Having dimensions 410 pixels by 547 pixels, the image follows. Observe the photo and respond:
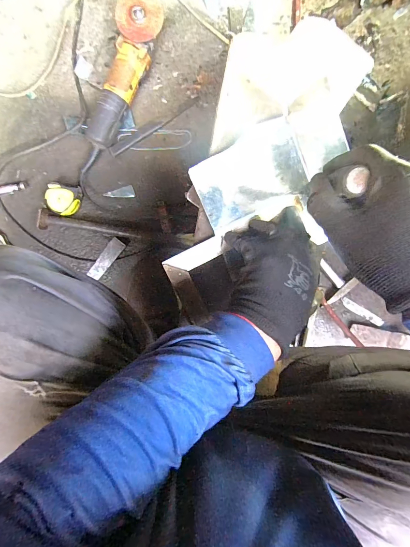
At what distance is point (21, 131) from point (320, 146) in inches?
24.83

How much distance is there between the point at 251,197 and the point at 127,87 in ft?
1.313

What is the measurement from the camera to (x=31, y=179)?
25.13 inches

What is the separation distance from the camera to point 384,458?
31.9cm

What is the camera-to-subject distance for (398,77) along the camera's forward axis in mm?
667

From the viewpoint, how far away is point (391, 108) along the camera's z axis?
0.614 meters

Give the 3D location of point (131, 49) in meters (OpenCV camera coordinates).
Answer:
(-0.144, -0.441, 0.555)

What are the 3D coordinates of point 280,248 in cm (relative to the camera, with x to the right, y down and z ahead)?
(8.5, -2.8, 31.8)

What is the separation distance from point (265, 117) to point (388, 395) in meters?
0.378

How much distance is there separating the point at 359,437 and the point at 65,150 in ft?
2.419

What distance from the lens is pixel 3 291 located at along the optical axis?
244mm

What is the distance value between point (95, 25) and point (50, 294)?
656 mm

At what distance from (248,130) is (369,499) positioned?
46.4 cm

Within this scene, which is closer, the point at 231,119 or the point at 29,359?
the point at 29,359

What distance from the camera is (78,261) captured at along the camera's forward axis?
2.207 ft

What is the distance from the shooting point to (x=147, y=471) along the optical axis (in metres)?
0.208

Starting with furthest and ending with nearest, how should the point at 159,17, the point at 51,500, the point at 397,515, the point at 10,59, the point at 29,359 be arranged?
the point at 10,59
the point at 159,17
the point at 397,515
the point at 29,359
the point at 51,500

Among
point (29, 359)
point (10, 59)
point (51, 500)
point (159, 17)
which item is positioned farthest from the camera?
point (10, 59)

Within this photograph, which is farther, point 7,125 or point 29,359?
point 7,125

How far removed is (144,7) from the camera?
52.4 cm

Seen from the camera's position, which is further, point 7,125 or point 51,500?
point 7,125

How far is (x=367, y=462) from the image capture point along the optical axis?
1.069 feet

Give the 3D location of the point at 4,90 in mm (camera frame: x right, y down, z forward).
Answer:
(-436, -398, 615)
